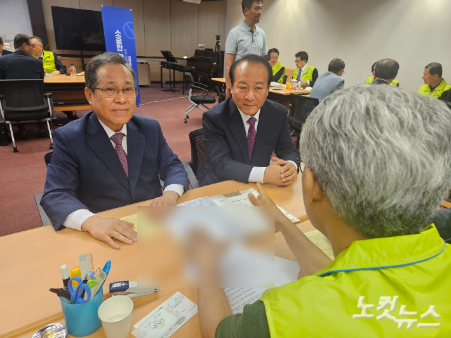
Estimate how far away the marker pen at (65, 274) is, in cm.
69.9
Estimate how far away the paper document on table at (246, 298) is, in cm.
86.9
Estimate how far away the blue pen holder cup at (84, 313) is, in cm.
71.0
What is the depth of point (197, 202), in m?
1.376
